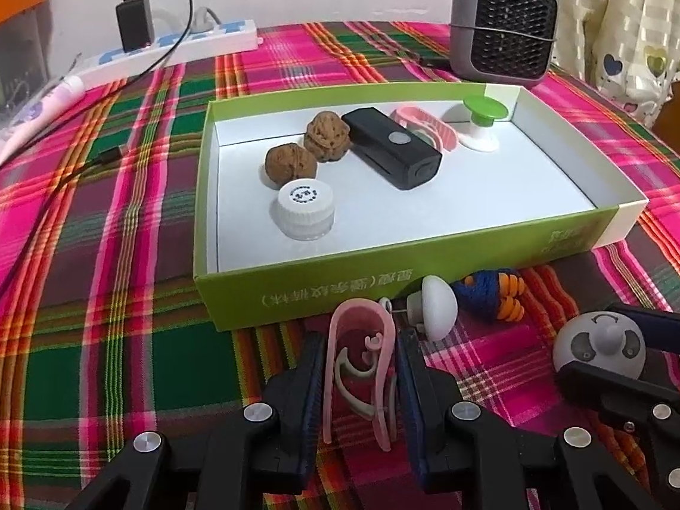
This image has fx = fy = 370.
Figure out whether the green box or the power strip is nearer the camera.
the green box
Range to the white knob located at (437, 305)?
5.2 in
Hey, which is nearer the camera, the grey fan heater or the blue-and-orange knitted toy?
the blue-and-orange knitted toy
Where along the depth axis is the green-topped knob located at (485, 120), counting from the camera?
9.1 in
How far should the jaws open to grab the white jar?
1.2 in
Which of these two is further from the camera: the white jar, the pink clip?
the white jar
